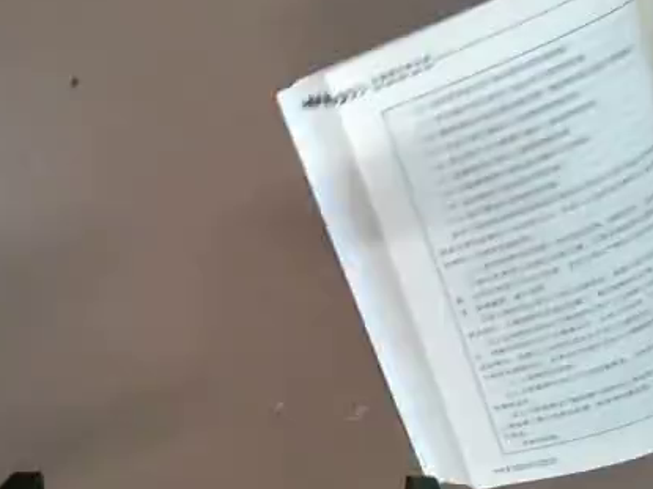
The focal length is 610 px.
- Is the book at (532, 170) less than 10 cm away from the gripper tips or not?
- No
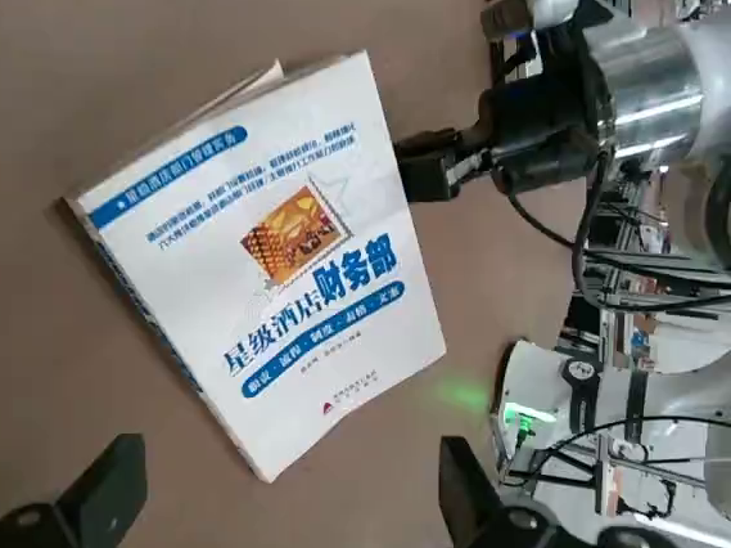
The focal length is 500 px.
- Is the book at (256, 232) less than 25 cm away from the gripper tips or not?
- Yes
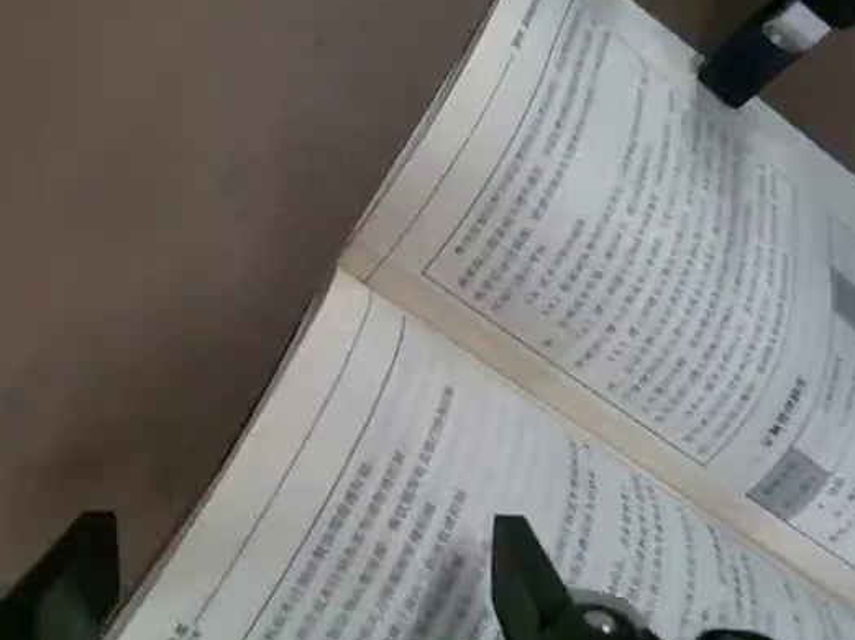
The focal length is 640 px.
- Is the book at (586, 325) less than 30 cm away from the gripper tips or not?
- Yes
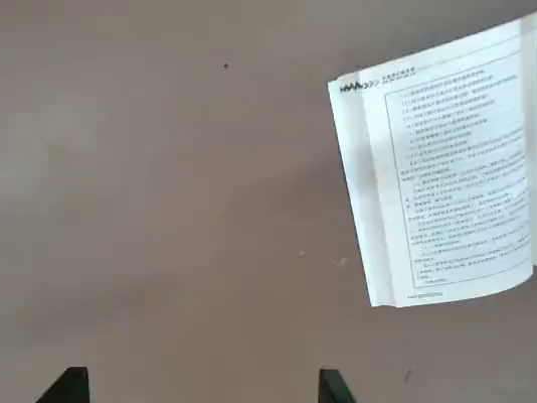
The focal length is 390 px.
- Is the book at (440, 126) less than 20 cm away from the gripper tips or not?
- No
